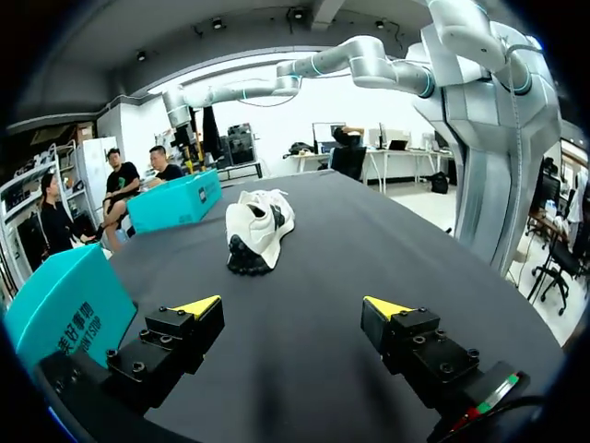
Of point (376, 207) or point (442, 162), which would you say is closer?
point (376, 207)

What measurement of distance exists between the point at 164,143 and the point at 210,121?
1.57m

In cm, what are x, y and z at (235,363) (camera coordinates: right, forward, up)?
(-6.5, 17.2, -15.3)

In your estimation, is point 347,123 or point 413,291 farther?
point 347,123

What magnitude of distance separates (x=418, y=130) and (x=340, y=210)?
13.772ft

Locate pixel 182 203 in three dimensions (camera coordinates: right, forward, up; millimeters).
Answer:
(-367, 565, 75)

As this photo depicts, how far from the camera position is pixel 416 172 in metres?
3.65

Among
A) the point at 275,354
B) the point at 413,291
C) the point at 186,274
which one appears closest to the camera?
the point at 275,354

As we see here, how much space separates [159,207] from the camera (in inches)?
21.98

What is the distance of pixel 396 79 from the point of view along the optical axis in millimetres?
410

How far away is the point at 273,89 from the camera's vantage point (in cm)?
68.7

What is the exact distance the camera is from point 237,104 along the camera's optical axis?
2783mm

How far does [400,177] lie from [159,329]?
14.664ft

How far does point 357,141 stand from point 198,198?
2062mm

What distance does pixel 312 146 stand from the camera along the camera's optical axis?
3.20 metres

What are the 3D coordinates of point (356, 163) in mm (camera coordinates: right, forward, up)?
(827, 2383, 820)

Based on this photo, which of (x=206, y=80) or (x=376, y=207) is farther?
(x=206, y=80)

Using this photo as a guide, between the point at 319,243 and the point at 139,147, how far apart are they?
13.327 ft

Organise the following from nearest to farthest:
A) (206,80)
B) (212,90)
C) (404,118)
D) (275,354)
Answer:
1. (275,354)
2. (212,90)
3. (206,80)
4. (404,118)

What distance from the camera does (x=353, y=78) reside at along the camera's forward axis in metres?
0.45

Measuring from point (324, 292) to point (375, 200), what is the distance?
0.43 m

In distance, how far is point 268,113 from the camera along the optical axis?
2.92 metres

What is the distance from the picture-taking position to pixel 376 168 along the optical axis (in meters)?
3.10
